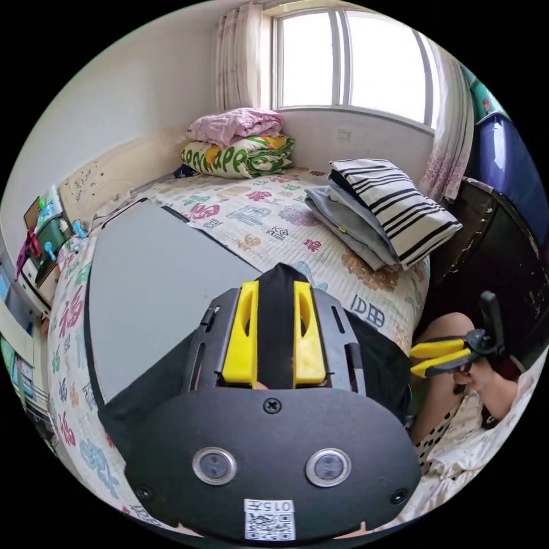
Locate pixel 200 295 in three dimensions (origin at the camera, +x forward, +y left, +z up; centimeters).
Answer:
(40.0, 20.6, -4.1)

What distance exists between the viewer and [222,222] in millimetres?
682

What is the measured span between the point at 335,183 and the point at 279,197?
0.400m

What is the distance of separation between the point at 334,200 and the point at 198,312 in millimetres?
663

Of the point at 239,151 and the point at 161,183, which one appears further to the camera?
the point at 161,183

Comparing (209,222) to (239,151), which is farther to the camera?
(239,151)

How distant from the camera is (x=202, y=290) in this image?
0.413 metres

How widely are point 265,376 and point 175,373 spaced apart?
0.178m

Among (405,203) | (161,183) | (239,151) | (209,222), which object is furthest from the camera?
(161,183)

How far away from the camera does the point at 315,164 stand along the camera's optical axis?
1.389 m

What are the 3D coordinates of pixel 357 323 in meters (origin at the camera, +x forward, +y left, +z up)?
(0.351, -0.192, -0.104)

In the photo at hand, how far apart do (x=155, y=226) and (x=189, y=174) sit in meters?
1.406

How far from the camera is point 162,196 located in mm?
1100

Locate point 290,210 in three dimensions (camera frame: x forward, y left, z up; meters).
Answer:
(0.756, -0.065, 0.346)

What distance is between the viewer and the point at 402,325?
363mm

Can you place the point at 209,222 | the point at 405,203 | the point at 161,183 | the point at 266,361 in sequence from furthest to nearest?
the point at 161,183 > the point at 209,222 > the point at 405,203 > the point at 266,361

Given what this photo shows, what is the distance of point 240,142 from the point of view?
1.042 m

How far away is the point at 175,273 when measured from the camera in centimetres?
45.7

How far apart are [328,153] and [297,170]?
1.207 ft

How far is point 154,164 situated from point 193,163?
71.7 centimetres

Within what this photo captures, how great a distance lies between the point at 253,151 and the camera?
3.626 feet

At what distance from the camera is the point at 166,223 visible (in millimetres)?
692

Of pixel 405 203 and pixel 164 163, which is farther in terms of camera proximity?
pixel 164 163
